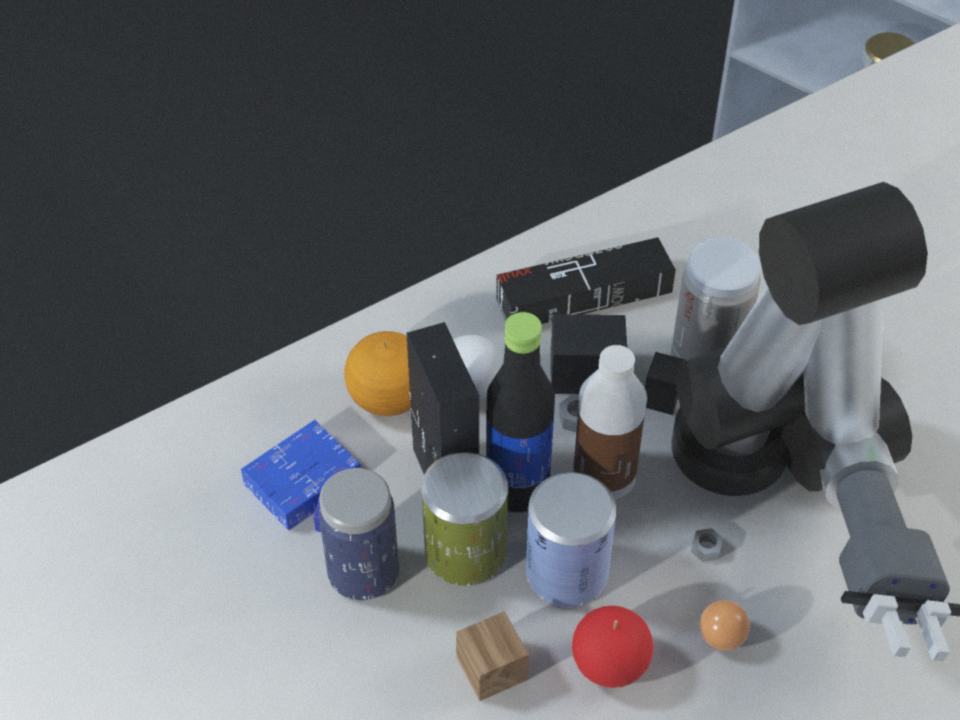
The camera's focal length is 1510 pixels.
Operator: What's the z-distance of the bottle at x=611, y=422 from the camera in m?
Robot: 1.32 m
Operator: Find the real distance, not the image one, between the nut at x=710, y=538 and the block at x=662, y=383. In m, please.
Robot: 0.16 m
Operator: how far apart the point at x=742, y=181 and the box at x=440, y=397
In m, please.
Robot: 0.57 m
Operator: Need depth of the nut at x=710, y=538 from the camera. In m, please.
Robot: 1.38 m
